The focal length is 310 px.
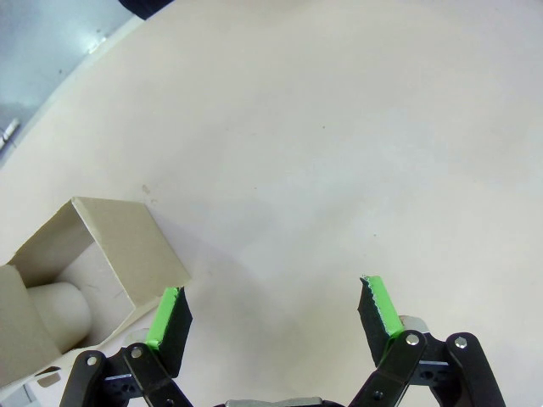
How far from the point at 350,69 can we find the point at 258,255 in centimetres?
17.7

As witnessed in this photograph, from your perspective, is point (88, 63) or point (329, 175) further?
point (88, 63)

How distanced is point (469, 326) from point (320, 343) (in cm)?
13.4

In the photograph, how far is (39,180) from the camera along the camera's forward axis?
0.28 m

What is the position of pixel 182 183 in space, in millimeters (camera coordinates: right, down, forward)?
(-75, -21, 255)

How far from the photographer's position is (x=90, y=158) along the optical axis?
0.27m

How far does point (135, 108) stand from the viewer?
10.52 inches

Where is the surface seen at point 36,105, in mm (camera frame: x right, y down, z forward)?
(-1379, -601, 1356)

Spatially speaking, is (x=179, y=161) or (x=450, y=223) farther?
(x=179, y=161)

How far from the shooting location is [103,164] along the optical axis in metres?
0.27

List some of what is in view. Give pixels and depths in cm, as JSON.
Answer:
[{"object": "brown cardboard carrier", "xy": [93, 271], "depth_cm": 26.2}]

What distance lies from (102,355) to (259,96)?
22.6 centimetres

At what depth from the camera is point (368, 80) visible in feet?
0.79

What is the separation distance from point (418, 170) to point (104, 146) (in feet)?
0.95

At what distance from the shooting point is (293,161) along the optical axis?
244 millimetres

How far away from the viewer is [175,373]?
0.342ft

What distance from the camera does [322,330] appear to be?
0.760 feet
